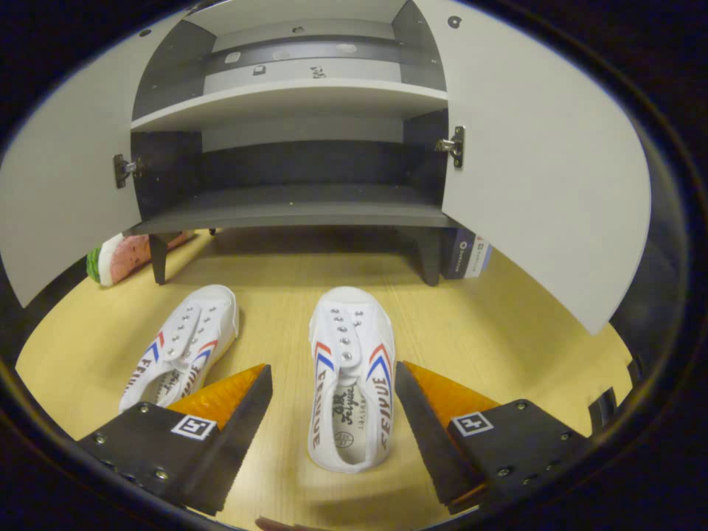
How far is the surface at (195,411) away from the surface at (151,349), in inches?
5.7
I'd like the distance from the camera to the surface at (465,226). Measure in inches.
9.6
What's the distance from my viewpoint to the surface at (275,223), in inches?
10.4
